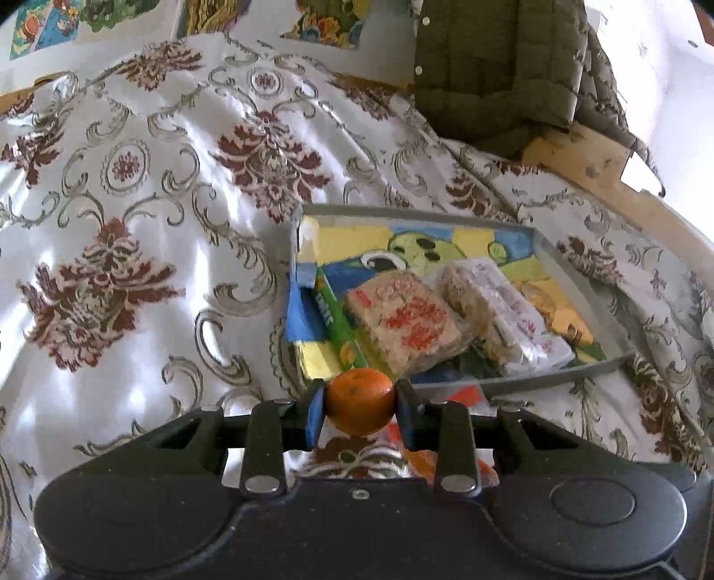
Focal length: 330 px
Prompt: Which is the closer of the two, the point at <613, 330> or the tray @ <580, 370>?
Response: the tray @ <580, 370>

Prompt: Find the depth of the stick pack. Answer in centimetres.
Response: 27 cm

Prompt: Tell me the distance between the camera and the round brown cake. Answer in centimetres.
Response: no round brown cake in view

Prompt: Find out if the point at <432, 46> is farther than 30 cm from the camera
Response: yes

Prompt: Is the point at <514, 422> at a shallower depth than the point at <129, 167>?
Response: yes

